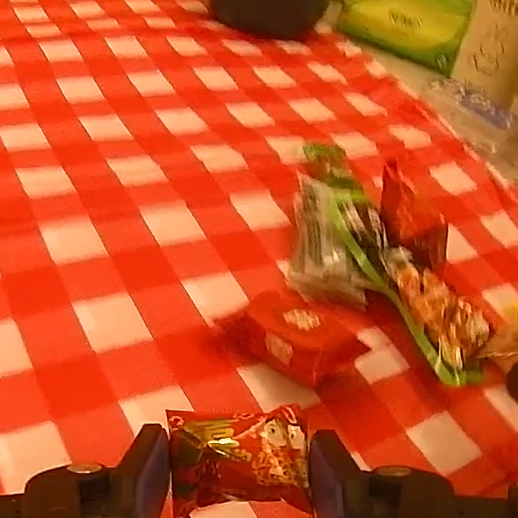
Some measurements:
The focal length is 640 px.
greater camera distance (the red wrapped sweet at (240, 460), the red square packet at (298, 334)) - the red square packet
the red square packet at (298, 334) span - 5.4 cm
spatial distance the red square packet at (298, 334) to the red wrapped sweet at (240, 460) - 13.2 cm
